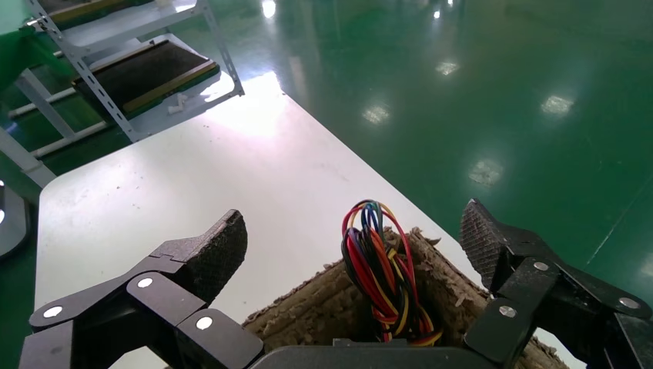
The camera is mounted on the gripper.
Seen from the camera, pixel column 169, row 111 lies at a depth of 135 cm.
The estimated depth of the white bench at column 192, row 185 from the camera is 67 cm.
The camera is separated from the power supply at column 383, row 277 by 16 cm.
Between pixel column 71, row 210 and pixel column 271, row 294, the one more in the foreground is pixel column 271, row 294.
